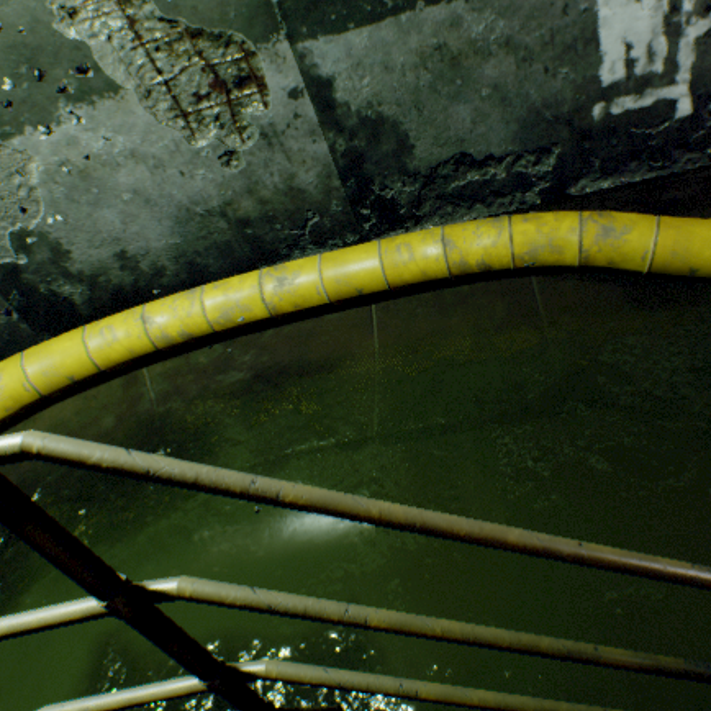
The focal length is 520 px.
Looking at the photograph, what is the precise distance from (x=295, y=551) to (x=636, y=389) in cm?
224

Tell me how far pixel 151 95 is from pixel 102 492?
276 centimetres

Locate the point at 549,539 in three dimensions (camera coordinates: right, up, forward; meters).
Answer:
(0.38, -0.35, 1.04)

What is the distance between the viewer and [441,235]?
372 centimetres

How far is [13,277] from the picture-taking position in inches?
165

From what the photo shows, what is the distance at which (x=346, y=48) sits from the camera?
10.5 feet

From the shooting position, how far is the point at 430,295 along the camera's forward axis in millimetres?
4035

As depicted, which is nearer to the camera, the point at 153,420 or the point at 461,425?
the point at 461,425

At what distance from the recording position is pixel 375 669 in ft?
8.75

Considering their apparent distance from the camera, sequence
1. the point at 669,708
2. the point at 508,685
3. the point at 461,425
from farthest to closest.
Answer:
the point at 461,425 → the point at 508,685 → the point at 669,708

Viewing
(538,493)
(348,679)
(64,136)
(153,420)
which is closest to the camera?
(348,679)

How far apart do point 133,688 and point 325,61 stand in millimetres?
3317

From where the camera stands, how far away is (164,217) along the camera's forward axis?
13.4 feet

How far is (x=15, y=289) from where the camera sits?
4.23 metres

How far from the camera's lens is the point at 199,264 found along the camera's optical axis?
437 cm

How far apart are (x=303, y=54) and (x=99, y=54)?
4.26ft

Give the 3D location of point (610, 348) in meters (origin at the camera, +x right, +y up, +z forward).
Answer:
(1.69, 0.06, 3.33)

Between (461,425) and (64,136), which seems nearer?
(461,425)

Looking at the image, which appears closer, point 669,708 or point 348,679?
point 348,679

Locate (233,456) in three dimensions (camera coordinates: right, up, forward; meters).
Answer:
(-0.82, -0.66, 3.83)

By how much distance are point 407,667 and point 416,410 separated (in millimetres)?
1429

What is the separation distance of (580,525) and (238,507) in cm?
213

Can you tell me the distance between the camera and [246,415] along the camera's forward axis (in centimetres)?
405
